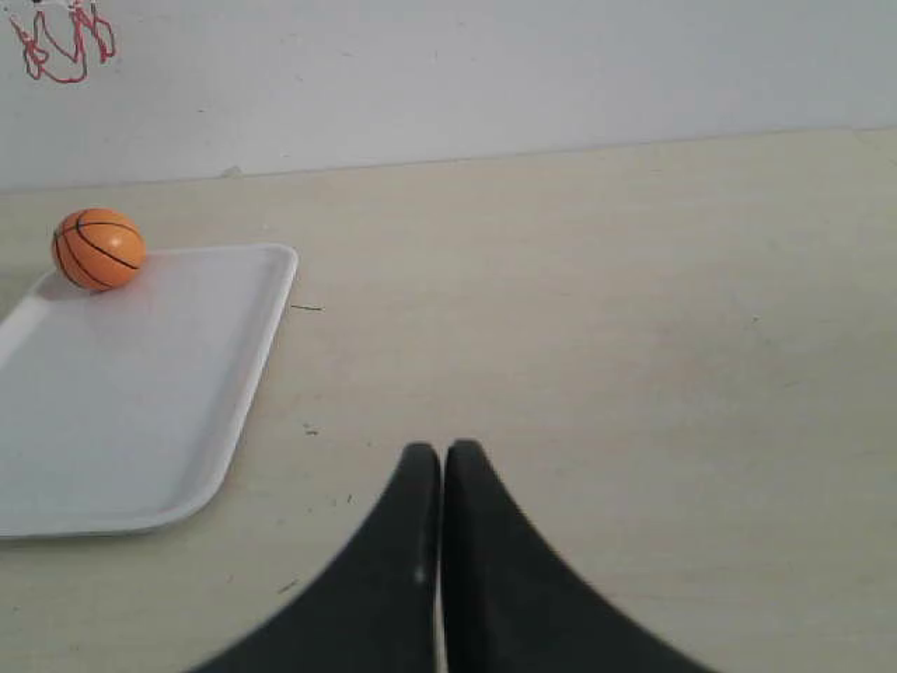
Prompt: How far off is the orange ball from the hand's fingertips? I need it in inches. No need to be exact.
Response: My estimate: 18 in.

